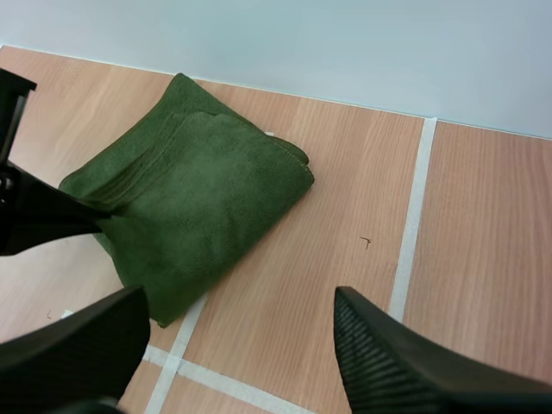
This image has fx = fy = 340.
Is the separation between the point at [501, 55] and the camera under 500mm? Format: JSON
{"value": true}
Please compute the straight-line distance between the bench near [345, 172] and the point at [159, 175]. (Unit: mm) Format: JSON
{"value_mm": 190}
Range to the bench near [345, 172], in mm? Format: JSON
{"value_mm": 337}
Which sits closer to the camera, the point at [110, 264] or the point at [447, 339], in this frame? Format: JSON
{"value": "point at [447, 339]"}
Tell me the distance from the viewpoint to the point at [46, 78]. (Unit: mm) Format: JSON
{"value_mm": 447}
